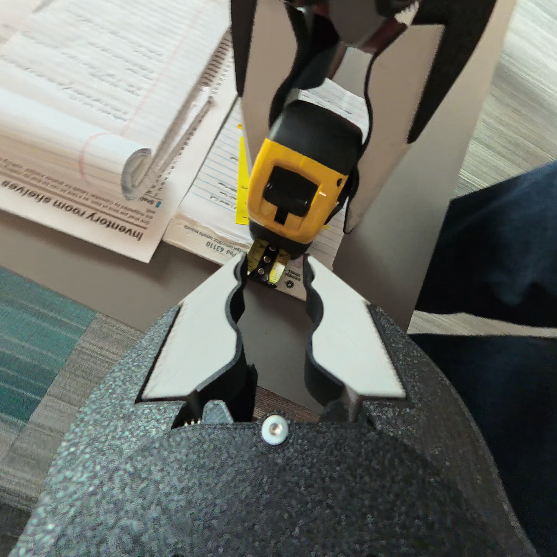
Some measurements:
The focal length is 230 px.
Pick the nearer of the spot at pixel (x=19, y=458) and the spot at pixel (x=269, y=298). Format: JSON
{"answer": "spot at pixel (x=269, y=298)"}
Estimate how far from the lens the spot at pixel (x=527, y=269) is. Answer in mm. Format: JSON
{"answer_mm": 249}
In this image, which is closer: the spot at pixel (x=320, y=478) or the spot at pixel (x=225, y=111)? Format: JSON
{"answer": "spot at pixel (x=320, y=478)"}
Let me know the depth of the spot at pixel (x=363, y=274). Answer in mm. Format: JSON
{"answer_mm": 199}
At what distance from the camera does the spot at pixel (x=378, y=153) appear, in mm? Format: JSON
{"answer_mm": 121}
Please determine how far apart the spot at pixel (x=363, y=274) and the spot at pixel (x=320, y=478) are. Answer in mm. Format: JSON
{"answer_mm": 173}
